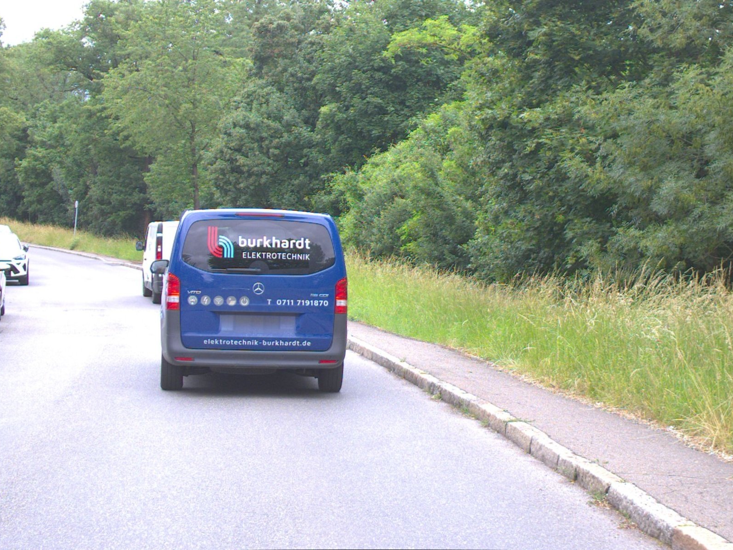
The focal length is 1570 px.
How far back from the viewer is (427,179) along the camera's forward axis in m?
43.7

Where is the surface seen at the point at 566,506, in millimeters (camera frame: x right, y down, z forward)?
(1202, 1380, 9449)

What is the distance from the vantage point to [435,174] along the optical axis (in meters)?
38.7

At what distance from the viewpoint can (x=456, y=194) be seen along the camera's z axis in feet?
125

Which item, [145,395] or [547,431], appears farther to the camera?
[145,395]

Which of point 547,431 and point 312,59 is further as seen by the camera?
point 312,59

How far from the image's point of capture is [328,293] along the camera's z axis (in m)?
14.9

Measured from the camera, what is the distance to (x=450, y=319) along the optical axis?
1130 inches

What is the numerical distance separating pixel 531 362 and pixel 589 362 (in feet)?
10.1

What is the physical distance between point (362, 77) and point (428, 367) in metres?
41.1

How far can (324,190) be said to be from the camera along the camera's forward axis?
63.1m

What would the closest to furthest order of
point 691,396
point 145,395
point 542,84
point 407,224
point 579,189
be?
point 691,396
point 145,395
point 579,189
point 542,84
point 407,224

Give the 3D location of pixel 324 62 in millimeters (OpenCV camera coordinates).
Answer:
(-1682, -8437, 62794)

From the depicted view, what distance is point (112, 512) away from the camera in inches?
360

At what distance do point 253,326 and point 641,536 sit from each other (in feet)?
22.7

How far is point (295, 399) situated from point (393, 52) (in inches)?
1701

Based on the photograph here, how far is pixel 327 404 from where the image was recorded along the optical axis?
50.2ft

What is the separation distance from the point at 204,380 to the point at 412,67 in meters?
43.0

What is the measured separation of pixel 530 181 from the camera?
29.0 m

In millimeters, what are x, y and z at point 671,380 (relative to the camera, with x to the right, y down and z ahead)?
(2679, 919, 13792)

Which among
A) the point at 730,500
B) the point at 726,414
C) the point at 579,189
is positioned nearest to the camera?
the point at 730,500

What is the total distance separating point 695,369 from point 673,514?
16.5 ft

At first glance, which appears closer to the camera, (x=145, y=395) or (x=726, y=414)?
(x=726, y=414)
